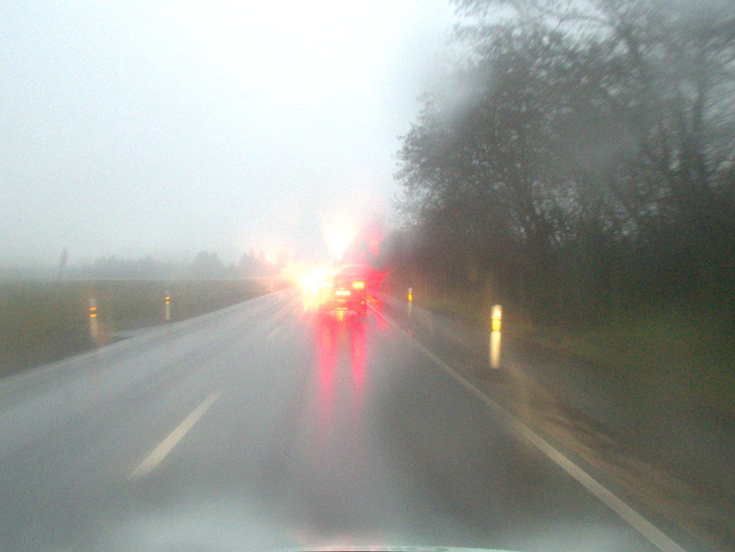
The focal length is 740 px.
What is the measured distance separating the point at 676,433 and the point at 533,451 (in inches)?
92.1

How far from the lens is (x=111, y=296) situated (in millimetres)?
18533

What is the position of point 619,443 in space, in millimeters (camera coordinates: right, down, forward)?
(2607, 1649, 7749)

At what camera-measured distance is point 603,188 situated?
75.2 feet

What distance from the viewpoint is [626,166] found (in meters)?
19.5

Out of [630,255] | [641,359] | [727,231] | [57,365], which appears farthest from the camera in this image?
[630,255]

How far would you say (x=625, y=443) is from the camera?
7738mm

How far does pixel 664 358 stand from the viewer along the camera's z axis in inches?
628

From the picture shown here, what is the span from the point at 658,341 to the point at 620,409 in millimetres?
8646

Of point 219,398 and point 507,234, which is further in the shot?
point 507,234

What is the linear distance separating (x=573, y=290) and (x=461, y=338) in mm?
13004

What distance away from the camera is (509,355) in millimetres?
12510

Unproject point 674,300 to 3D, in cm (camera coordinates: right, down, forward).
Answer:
(739, 55, 1804)

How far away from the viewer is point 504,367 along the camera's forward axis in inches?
508

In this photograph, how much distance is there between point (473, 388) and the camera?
10.3 meters

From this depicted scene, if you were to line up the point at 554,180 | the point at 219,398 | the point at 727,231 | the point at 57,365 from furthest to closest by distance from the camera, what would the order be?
the point at 554,180, the point at 727,231, the point at 57,365, the point at 219,398

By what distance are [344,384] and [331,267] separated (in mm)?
3848

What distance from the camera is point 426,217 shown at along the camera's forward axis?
113ft

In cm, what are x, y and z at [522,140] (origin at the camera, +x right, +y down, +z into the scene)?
(441, -365, 2117)

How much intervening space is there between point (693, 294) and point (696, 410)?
25.6ft

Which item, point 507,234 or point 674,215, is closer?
point 674,215

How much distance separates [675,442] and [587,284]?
674 inches

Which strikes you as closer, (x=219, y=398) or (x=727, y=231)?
(x=219, y=398)
